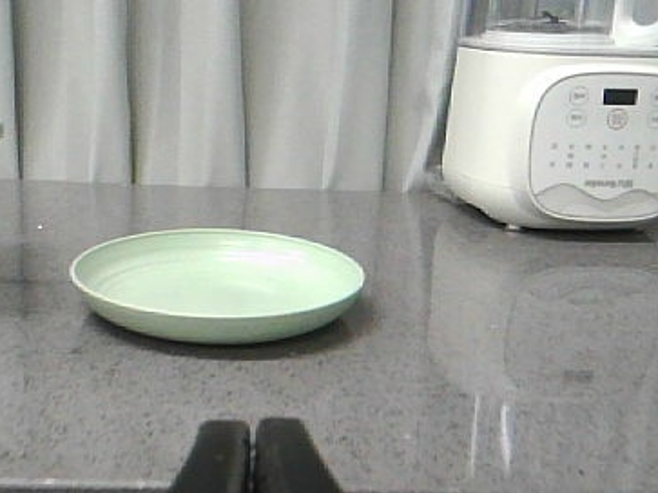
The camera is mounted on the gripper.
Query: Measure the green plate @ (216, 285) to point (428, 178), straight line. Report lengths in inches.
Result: 17.2 in
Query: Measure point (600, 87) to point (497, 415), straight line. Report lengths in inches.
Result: 16.4 in
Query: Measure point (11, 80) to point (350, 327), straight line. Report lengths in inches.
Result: 21.6 in
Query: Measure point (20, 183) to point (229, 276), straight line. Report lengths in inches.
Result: 16.1 in
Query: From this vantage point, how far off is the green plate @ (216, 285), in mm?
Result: 633 mm
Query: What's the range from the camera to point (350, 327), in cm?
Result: 59.0 cm
